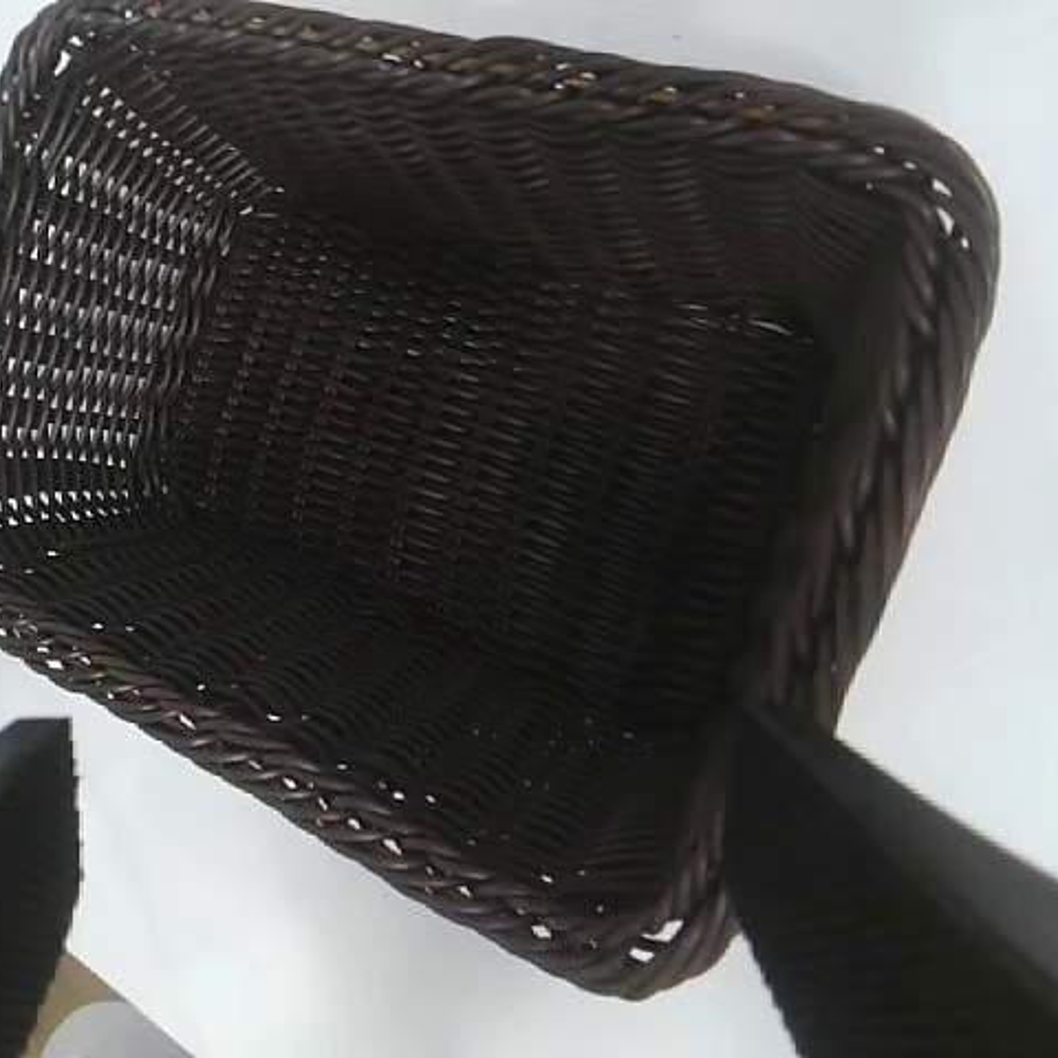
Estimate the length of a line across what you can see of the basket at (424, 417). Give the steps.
Actual size: about 19.0 cm
Edge pixels: (265, 800), (555, 49)
Apparent size = sqrt((555 - 265)^2 + (800 - 49)^2) = 805 px
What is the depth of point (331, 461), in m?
0.386
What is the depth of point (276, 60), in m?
0.303
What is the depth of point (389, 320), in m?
0.385
